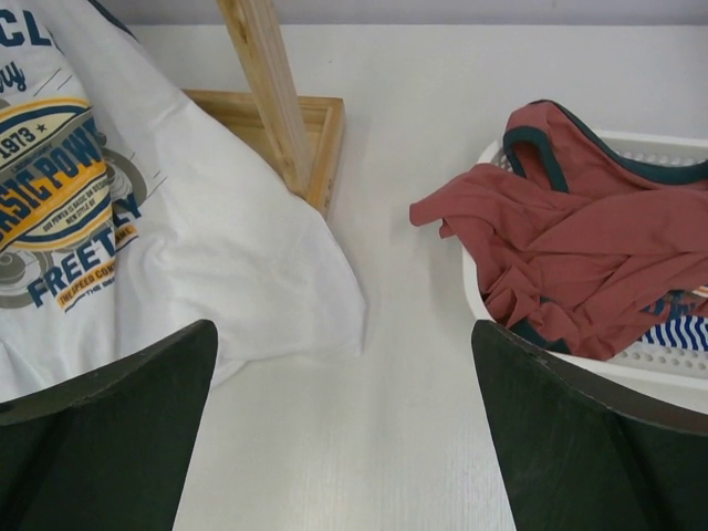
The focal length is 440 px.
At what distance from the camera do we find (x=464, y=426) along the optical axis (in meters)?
0.42

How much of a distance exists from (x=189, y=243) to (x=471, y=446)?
34.7 cm

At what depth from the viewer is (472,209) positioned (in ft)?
1.29

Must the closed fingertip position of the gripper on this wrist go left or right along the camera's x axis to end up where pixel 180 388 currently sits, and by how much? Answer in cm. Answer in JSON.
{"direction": "left", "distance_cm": 4.3}

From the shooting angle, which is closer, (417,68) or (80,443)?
(80,443)

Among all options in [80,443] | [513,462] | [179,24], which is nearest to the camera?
[80,443]

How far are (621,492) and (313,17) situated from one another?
71.3 cm

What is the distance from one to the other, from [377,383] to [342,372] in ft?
0.12

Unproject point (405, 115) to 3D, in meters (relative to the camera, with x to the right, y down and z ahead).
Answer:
(0.067, -0.201, 0.566)

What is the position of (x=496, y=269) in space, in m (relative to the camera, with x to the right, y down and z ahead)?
(0.132, 0.000, 0.402)

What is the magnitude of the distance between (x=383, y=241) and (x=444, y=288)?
8.7cm

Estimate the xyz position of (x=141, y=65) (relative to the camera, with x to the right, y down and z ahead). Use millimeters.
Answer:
(-217, -207, 437)

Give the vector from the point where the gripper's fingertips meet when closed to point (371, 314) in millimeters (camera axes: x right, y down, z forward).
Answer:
(22, 29, 317)

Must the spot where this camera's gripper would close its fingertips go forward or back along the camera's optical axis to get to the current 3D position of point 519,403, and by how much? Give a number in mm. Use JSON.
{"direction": "back", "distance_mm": 39}

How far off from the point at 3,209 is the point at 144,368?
1.360 feet

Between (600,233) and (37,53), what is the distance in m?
0.54

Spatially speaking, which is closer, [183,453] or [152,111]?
[183,453]

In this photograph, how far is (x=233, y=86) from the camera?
1.999 ft

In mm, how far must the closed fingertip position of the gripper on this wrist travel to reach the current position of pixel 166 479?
68

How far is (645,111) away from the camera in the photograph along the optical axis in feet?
1.77

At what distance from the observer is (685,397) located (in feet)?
1.34

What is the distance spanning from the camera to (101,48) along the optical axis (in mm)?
412

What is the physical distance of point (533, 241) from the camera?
423mm

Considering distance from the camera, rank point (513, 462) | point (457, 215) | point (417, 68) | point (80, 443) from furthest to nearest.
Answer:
point (417, 68)
point (457, 215)
point (513, 462)
point (80, 443)

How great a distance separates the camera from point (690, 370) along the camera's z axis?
1.357ft

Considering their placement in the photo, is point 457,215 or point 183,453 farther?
point 457,215

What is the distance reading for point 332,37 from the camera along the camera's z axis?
0.63 meters
